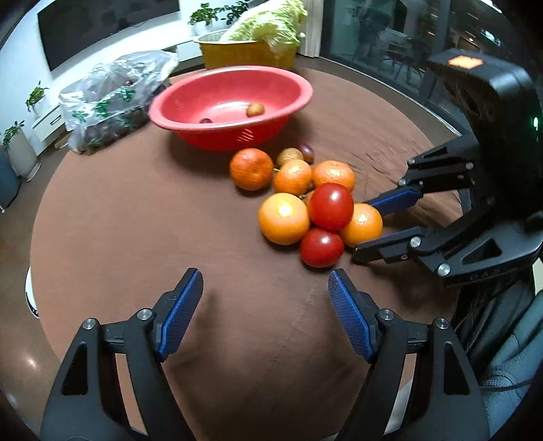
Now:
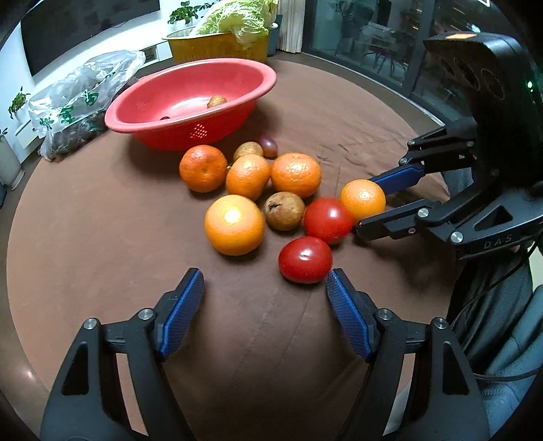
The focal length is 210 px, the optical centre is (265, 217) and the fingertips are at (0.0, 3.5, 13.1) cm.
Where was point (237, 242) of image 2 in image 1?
[290, 232]
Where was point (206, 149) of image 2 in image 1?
[257, 152]
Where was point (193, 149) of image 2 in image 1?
[243, 151]
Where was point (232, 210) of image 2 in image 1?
[285, 206]
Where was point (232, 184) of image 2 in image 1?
[281, 184]
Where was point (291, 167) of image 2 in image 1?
[331, 172]
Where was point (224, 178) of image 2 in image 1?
[271, 179]
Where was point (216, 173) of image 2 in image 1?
[264, 174]
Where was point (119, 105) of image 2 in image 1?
[162, 104]
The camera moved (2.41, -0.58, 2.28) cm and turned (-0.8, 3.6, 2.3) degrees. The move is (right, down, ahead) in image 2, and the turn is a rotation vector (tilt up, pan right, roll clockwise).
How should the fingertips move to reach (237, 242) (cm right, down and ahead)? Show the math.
In image 1: (290, 232)
Lens distortion: small
Corrected for the turn = (290, 232) rotated by (0.8, -3.6, -2.3) degrees = (277, 228)
Shift in x = 277 − 237 = 40 px
Pixels from centre = 277 − 265 = 12 px
Depth = (focal length × move right − pixels from centre × move ahead) ÷ shift = (210 × 2.41 − 12 × 2.28) ÷ 40 = (506.1 − 27.36) ÷ 40 = 478.74 ÷ 40 = 12.0 cm
Right of the camera = (x − centre x) × depth ÷ focal length = (237 − 265) × 12.0 ÷ 210 = -1.6 cm
Down from the camera = (y − centre y) × depth ÷ focal length = (242 − 217) × 12.0 ÷ 210 = 1.4 cm
From the fingertips = (right, down, depth) − fingertips = (-1.6, 1.4, 12.0) − (0.0, 3.5, 13.1) = (-1.6, -2.1, -1.1) cm
Between the fingers? no
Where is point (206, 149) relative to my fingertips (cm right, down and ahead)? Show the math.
In image 1: (257, 152)
Lens distortion: too large to triangulate
Depth ≈ 15.1 cm
Right of the camera ≈ -4.5 cm
Down from the camera ≈ -5.3 cm
From the fingertips = (right, down, depth) − fingertips = (-4.5, -5.3, 15.1) − (0.0, 3.5, 13.1) = (-4.5, -8.8, 2.0) cm
Between the fingers? no
